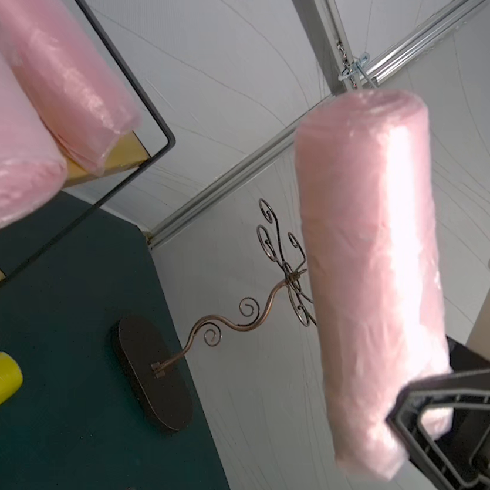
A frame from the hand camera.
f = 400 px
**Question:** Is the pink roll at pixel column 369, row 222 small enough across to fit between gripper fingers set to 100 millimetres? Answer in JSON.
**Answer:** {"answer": true}

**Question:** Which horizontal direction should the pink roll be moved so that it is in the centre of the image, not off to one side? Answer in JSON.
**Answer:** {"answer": "left"}

